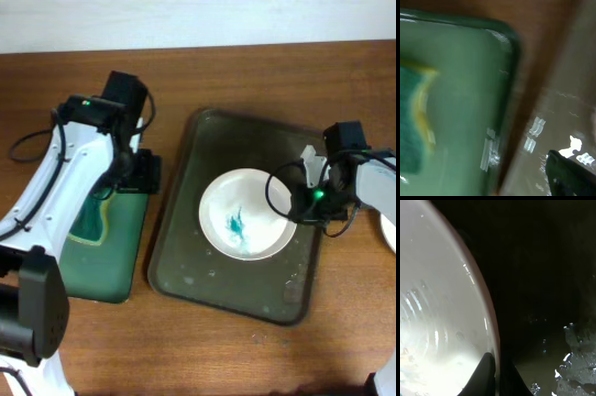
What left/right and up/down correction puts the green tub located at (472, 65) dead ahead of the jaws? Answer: right by 0 mm, then up by 23 mm
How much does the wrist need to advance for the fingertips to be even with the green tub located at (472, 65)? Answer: 104 mm
